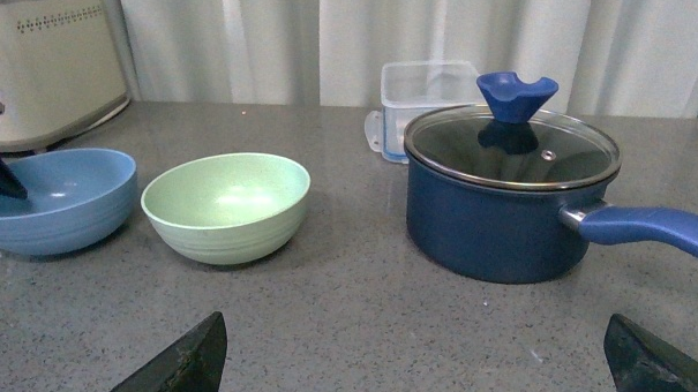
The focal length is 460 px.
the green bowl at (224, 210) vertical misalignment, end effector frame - 13.3 cm down
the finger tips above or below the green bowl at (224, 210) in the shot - below
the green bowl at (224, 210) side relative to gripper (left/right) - left
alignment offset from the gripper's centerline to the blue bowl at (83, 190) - 28.7 cm left; 12.5 cm down
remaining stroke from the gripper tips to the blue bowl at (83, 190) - 32.1 cm
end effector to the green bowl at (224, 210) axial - 29.6 cm
